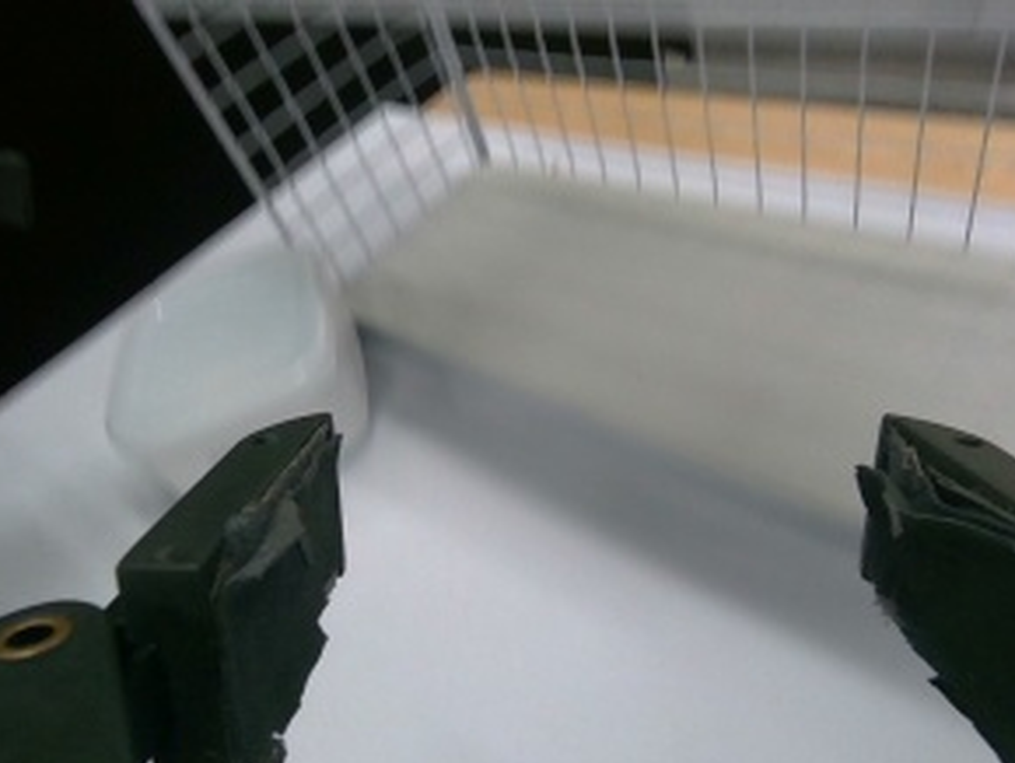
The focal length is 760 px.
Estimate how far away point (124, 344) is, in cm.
39.0
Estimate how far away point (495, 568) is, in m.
0.315
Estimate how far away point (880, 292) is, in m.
0.335
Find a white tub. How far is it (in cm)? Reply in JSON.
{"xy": [236, 358], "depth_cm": 35.3}
